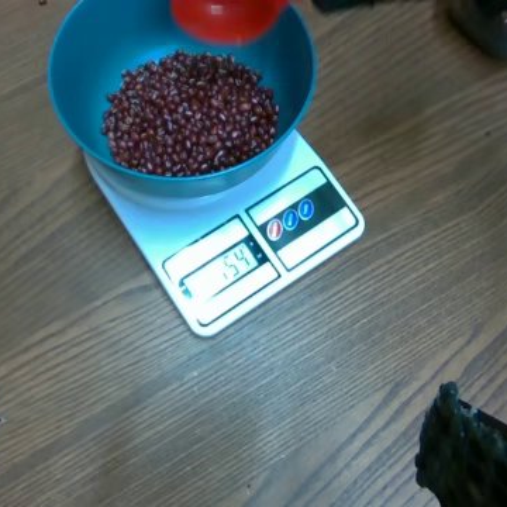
Q: I'm trying to aim at the orange-red scoop seen at (x=226, y=21) — tell me the sideways and up/down shift. Use mm.
A: 9 mm right; 78 mm up
Q: TCP to the blue bowl seen at (x=119, y=34), side/vertical/depth components in mm?
A: 67 mm left; 70 mm up; 291 mm forward
Q: Current distance from fingertips to the white scale seen at (x=228, y=244) in mm?
A: 242 mm
Q: The orange-red scoop seen at (x=226, y=21): still ahead of the fingertips after they advance 180 mm in the direction they face? Answer yes or no.
A: Yes
